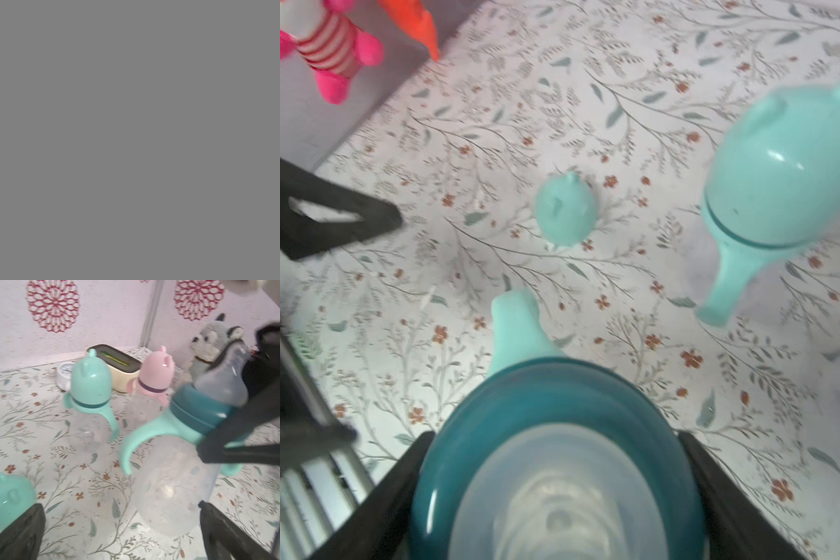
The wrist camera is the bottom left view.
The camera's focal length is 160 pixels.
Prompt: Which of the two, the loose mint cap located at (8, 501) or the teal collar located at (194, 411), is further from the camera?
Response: loose mint cap

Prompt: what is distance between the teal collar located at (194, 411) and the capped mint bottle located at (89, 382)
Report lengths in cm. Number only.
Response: 15.6

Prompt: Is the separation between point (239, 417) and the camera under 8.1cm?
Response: no

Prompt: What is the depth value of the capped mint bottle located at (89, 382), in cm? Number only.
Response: 22.0

